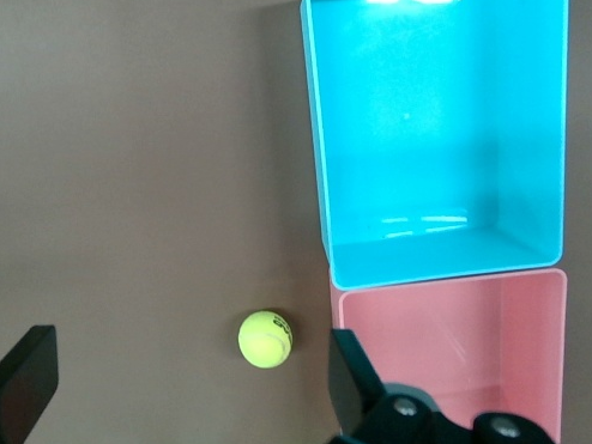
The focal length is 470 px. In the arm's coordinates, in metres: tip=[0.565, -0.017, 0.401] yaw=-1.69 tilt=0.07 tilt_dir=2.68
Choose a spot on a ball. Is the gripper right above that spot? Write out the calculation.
Ball: at (264, 340)
Spot straight below the gripper: (223, 162)
Gap right in the picture ≈ 0.047 m
Gap up in the picture ≈ -0.200 m
Picture right, in the arm's axes = (cos(yaw), sin(yaw)) = (cos(-1.69), sin(-1.69)) = (-0.119, -0.993)
Picture up, in the arm's axes = (-sin(yaw), cos(yaw)) = (0.993, -0.119)
Move = gap right * picture right + gap up * picture up = 0.047 * (-0.119, -0.993) + (-0.200) * (0.993, -0.119) = (-0.204, -0.023) m
Target = tip + move = (0.565, -0.017) + (-0.204, -0.023) = (0.361, -0.040) m
Distance to move = sqrt((-0.204)^2 + (-0.023)^2) = 0.205 m
Lined up (within 0.02 m)? 0.205 >= 0.02, so no
